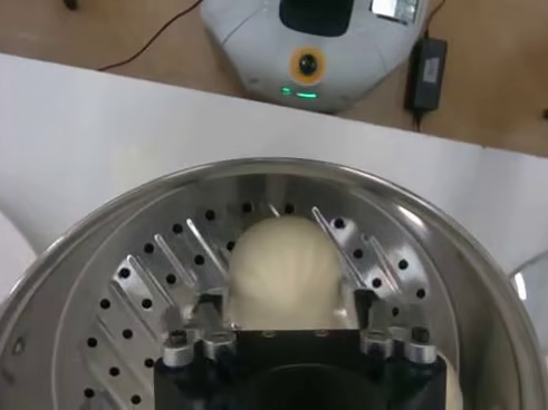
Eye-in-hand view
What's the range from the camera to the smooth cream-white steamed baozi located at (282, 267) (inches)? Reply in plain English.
The smooth cream-white steamed baozi located at (282, 267) is at a depth of 9.0 in.
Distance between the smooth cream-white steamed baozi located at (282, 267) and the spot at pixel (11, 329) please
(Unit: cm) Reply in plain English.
The distance separating the smooth cream-white steamed baozi located at (282, 267) and the spot at pixel (11, 329) is roughly 14.4 cm.
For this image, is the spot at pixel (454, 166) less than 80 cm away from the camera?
Yes
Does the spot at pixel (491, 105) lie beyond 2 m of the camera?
No
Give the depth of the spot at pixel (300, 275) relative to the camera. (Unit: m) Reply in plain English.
From where the picture was taken, the spot at pixel (300, 275) is about 0.228 m away.
